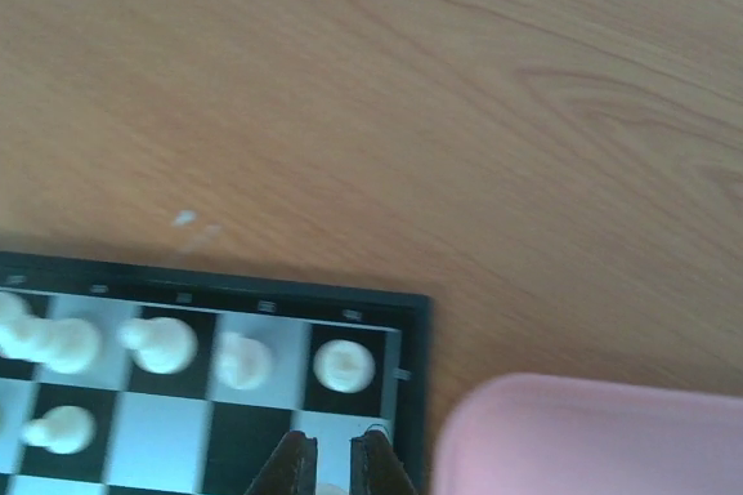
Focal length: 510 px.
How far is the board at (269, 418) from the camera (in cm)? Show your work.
Actual size ≈ 14.9 cm
Edge pixels: (3, 418), (423, 418)
Apparent size = 423 - 3 = 420 px
Distance = focal length × actual size / apparent size = 510 × 14.9 / 420 = 18.1 cm
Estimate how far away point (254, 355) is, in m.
0.180
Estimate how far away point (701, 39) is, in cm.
23.6
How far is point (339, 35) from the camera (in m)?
0.233
